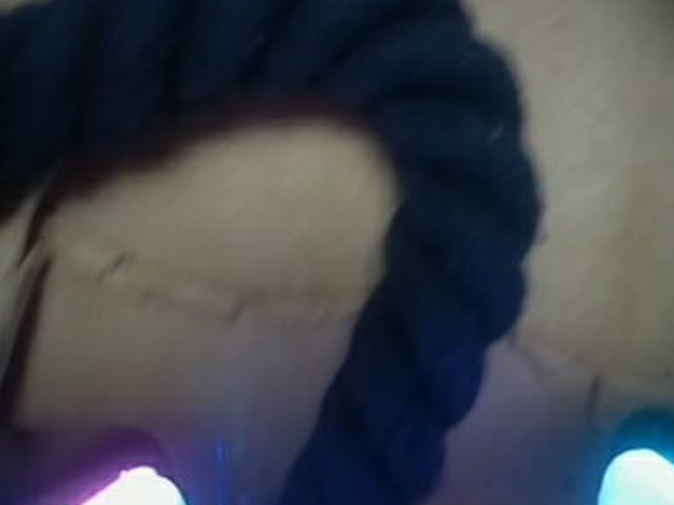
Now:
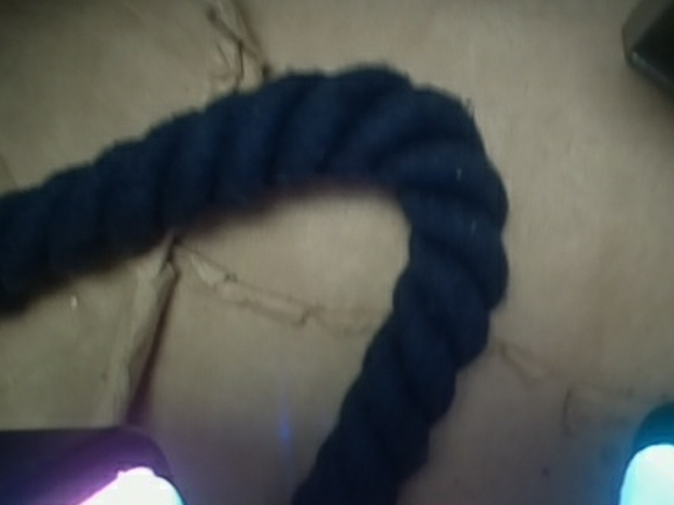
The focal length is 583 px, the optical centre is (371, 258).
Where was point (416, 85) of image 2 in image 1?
moved
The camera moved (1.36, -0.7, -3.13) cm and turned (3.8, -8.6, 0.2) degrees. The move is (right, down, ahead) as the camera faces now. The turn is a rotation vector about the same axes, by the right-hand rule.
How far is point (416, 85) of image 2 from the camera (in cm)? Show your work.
Same point in image 1: it moved, so can't triangulate
Estimated depth ≈ 10.8 cm
